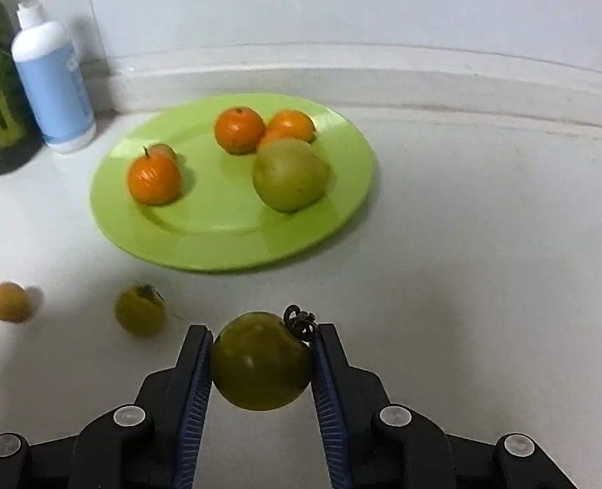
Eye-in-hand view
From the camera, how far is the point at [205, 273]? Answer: 26.7 centimetres
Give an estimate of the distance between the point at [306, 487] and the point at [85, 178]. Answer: 31.6 centimetres
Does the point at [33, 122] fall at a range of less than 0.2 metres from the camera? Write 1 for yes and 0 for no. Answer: 0
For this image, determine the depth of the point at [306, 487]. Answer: 17.5 centimetres
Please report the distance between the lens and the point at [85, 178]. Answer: 34.6 centimetres
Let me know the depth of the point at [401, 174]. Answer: 33.4 centimetres
